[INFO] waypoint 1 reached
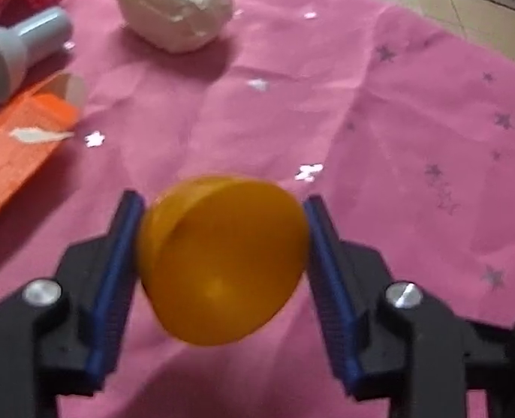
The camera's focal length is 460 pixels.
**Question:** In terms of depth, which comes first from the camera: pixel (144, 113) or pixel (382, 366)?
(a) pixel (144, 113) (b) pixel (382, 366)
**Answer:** b

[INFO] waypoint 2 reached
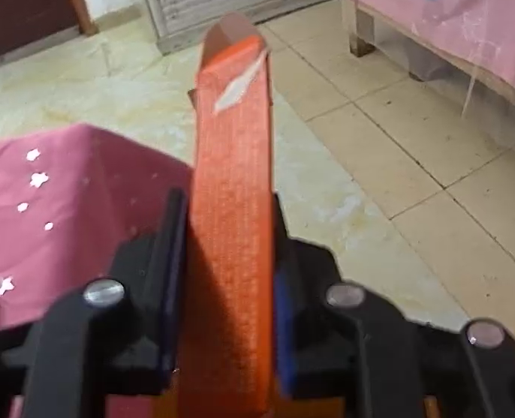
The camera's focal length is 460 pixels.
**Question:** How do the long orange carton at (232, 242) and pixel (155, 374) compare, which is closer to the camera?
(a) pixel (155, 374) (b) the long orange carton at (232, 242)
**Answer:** a

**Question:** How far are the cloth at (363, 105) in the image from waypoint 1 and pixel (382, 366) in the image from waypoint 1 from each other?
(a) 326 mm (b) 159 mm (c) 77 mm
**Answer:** b

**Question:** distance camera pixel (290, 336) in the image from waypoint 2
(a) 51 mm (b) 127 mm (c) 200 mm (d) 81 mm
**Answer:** d

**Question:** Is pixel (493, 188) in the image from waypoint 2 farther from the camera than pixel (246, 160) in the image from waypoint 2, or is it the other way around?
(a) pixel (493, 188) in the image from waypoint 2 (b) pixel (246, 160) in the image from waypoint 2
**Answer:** a

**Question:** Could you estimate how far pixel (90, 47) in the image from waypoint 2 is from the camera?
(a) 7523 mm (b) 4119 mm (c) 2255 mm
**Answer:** c

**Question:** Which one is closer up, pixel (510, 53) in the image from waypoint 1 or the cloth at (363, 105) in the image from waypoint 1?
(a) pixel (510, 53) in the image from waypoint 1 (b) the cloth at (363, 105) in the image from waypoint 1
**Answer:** b

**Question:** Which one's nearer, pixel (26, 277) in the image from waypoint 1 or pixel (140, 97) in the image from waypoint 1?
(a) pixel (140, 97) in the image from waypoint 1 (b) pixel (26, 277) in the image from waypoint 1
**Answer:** b

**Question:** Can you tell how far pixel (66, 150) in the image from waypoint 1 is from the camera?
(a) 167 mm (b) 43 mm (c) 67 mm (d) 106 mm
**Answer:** a

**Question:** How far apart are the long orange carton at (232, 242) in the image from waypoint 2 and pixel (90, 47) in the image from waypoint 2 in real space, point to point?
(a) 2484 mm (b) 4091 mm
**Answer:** a

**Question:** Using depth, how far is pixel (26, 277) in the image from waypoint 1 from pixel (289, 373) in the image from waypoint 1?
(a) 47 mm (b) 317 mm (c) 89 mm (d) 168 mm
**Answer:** c

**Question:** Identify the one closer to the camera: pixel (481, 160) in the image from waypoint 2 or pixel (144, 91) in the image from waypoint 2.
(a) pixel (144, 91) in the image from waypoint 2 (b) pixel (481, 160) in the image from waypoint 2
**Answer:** b

